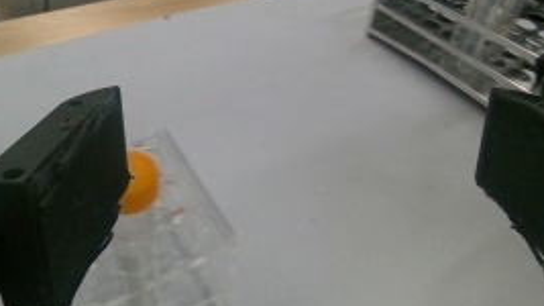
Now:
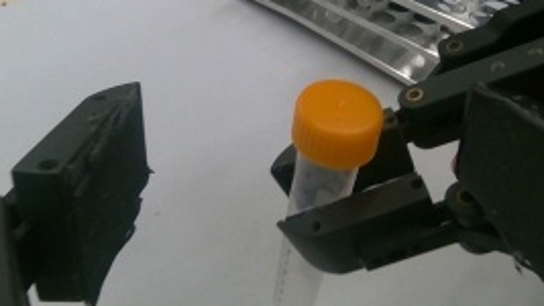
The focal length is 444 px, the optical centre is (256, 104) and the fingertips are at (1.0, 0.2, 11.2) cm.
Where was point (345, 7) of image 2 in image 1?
[481, 60]
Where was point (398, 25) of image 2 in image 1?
[533, 84]
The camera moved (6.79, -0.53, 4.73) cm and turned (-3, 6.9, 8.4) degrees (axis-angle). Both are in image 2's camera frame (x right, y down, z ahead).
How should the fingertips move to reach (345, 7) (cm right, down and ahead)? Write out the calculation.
Same point in image 1: (481, 60)
Lens distortion: small
With the camera's turn undone = (481, 60) rotated by (3, -6.9, -8.4) degrees = (409, 12)
Disparity in x = 409 - 345 = 64 px
Pixels from centre = 409 - 256 = 153 px
Depth = (focal length * move right - pixels from centre * move ahead) / disparity = (444 * 6.79 - 153 * 4.73) / 64 = (3014.76 - 723.69) / 64 = 2291.07 / 64 = 35.8 cm
Right of the camera = (x - centre x) * depth / focal length = (345 - 256) * 35.8 / 444 = 7.2 cm
Down from the camera = (y - centre y) * depth / focal length = (7 - 104) * 35.8 / 444 = -7.8 cm
From the fingertips = (right, down, depth) - fingertips = (7.2, -7.8, 35.8) - (1.0, 0.2, 11.2) = (6.2, -8.0, 24.6) cm
Between the fingers? no
